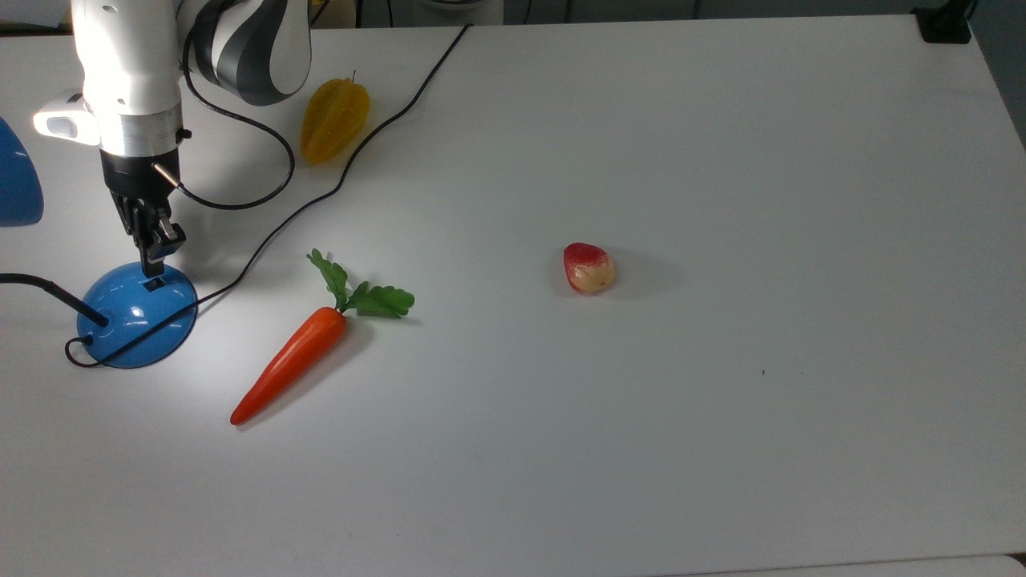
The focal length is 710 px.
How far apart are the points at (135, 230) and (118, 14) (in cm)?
26.7
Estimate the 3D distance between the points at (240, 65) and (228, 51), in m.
0.019
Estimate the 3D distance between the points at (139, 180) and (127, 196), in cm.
2.6
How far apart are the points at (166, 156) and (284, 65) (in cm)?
16.6
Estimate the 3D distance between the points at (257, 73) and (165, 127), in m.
0.110
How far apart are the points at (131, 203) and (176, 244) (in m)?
0.069
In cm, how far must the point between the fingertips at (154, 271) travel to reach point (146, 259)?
3.0
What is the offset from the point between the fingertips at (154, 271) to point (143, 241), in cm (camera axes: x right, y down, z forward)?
1.5, -3.2, -5.4
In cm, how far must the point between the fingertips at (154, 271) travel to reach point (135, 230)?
6.6
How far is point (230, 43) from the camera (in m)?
0.689
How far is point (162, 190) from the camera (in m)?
0.757
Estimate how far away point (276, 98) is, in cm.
73.5
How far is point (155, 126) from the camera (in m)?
0.702
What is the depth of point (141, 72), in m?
0.662
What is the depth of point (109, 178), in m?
0.741
